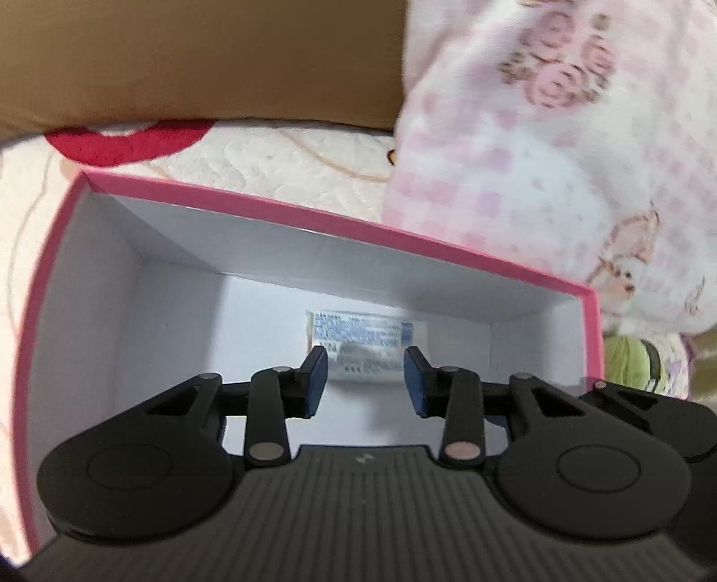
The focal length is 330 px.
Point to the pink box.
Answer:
(314, 213)

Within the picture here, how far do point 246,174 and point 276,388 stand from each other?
179 mm

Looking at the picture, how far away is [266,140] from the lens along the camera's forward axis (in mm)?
234

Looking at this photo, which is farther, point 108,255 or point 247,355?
point 247,355

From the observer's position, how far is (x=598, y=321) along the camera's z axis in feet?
0.521

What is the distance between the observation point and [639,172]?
6.10 inches

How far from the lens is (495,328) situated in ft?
0.819

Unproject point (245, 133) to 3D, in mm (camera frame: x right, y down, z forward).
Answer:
(-90, -111, 231)

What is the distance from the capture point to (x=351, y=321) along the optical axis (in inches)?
8.65

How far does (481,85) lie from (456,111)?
2.0cm

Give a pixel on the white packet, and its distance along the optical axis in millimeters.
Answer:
(359, 347), 215 millimeters

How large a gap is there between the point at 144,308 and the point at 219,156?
0.121 m

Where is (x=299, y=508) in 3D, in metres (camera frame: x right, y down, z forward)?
(-0.010, 0.038, 0.045)

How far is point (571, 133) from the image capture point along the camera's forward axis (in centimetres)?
15.1

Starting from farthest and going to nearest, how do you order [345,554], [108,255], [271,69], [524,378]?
[271,69] > [108,255] > [524,378] > [345,554]

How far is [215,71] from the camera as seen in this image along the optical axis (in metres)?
0.170

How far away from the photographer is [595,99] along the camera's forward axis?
5.17 inches

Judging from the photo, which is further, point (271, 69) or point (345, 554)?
point (271, 69)

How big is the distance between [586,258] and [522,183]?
8.3cm
